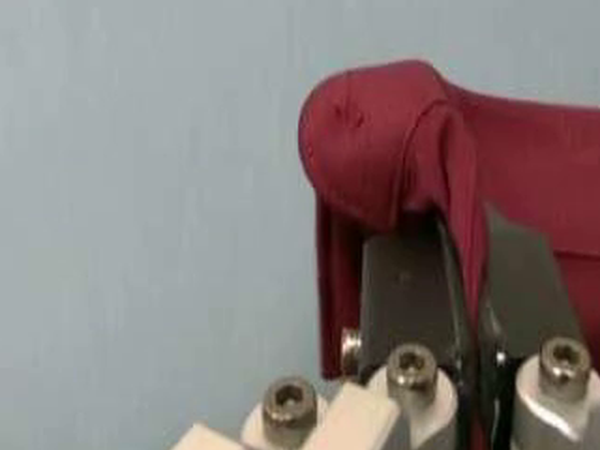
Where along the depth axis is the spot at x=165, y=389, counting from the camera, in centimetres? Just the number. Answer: 47.9
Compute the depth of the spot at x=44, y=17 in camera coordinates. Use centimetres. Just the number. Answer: 38.9
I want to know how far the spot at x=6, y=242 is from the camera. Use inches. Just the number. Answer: 16.8
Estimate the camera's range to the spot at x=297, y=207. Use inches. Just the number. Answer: 17.8
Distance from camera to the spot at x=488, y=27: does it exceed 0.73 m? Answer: nope
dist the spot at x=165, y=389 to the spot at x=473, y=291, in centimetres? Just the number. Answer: 40.5
